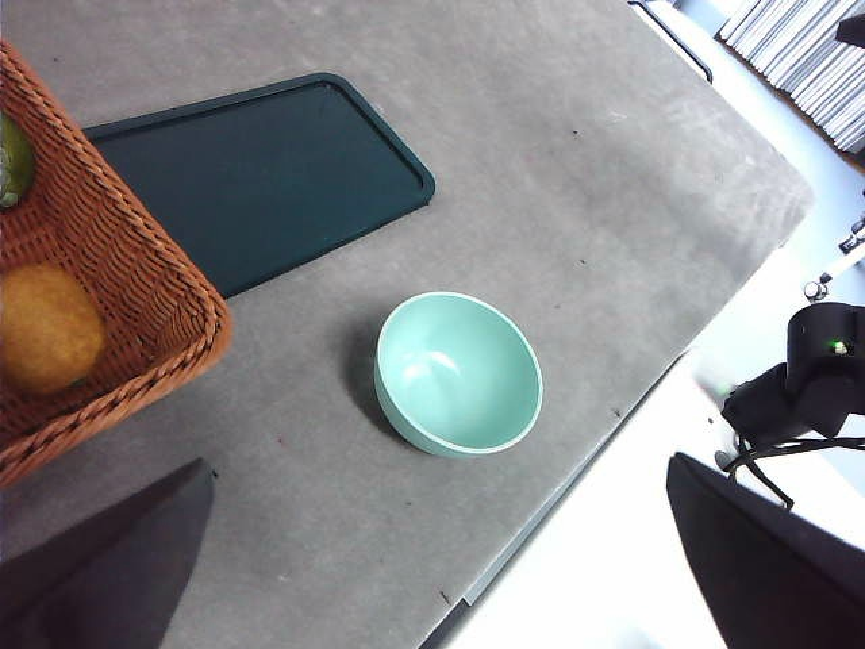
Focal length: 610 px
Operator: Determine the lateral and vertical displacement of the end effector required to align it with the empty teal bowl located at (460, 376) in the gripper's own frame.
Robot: 0.012 meters to the right and 0.128 meters down
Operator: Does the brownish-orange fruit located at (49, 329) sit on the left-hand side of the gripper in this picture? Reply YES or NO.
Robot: YES
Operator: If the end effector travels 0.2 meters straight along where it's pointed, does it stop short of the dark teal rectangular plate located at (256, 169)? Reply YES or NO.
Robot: YES
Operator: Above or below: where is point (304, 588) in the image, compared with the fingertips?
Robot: below
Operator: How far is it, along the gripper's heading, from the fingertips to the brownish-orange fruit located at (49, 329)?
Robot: 0.189 meters
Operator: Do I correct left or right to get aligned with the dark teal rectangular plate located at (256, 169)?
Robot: left
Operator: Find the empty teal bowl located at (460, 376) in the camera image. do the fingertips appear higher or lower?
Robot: lower
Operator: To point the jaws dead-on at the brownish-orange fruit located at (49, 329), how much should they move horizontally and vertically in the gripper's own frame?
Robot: 0.202 meters to the left and 0.041 meters down
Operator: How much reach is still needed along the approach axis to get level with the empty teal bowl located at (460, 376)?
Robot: 0.315 meters
